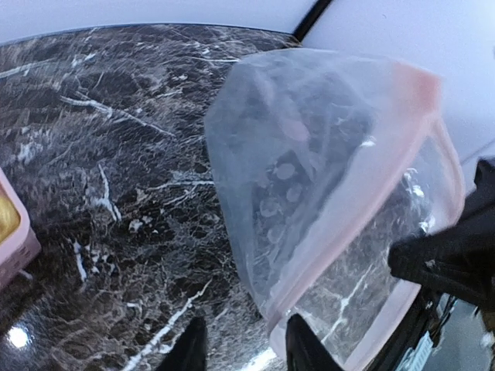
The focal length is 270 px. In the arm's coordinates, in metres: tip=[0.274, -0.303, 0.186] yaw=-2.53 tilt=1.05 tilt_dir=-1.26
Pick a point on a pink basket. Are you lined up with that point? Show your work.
Pink basket: pixel (16, 259)
Going straight down, the gripper lands at: (165, 328)
Offset right in the picture ≈ -0.144 m
Offset up in the picture ≈ 0.032 m
Picture right, in the arm's axes = (cos(yaw), sin(yaw)) = (cos(-2.53), sin(-2.53)) = (-0.819, -0.574)
Picture up, in the arm's axes = (-sin(yaw), cos(yaw)) = (0.574, -0.819)
Move = offset right * picture right + offset up * picture up = -0.144 * (-0.819, -0.574) + 0.032 * (0.574, -0.819) = (0.136, 0.056) m
Goal = tip + move = (0.274, -0.303) + (0.136, 0.056) = (0.410, -0.247) m
Length of the move = sqrt(0.136^2 + 0.056^2) = 0.147 m
Lined up (within 0.02 m)? 0.147 >= 0.02, so no
